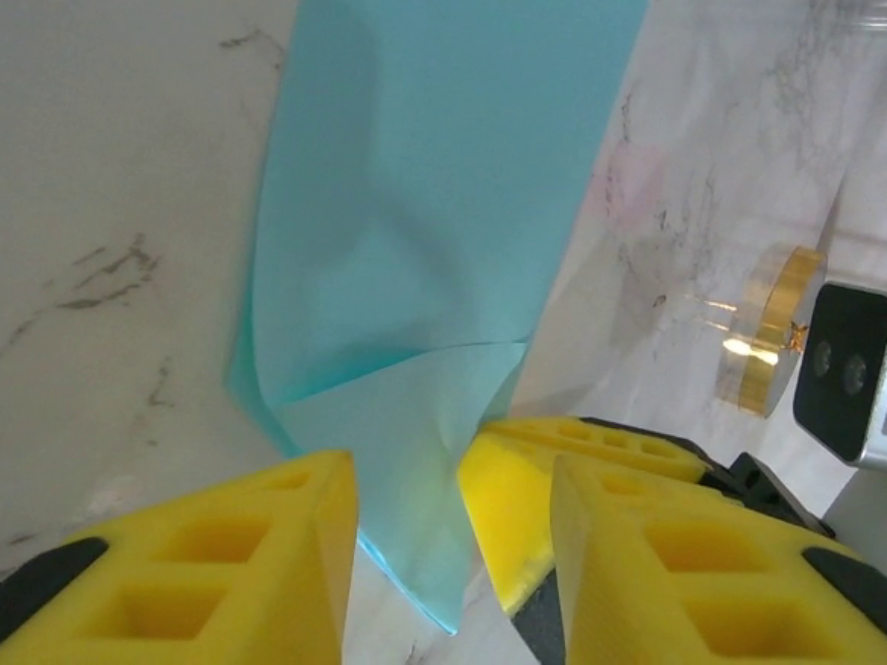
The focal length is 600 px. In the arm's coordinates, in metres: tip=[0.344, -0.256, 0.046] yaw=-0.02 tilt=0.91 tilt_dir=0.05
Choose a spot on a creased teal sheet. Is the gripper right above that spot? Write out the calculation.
Creased teal sheet: pixel (456, 66)
Where the gripper would land: (315, 401)
Error right in the picture: about 0.042 m
Error up in the picture: about 0.058 m
Picture right, in the arm's axes = (cos(yaw), sin(yaw)) = (cos(-0.02), sin(-0.02)) = (1.000, -0.020)
Picture up, in the arm's axes = (-sin(yaw), cos(yaw)) = (0.020, 1.000)
Move = error right * picture right + error up * picture up = 0.042 * (1.000, -0.020) + 0.058 * (0.020, 1.000) = (0.043, 0.057) m
Target = tip + move = (0.344, -0.256) + (0.043, 0.057) = (0.387, -0.199) m
Length of the move = sqrt(0.043^2 + 0.057^2) = 0.071 m
Lined up (within 0.02 m)? 0.071 >= 0.02, so no
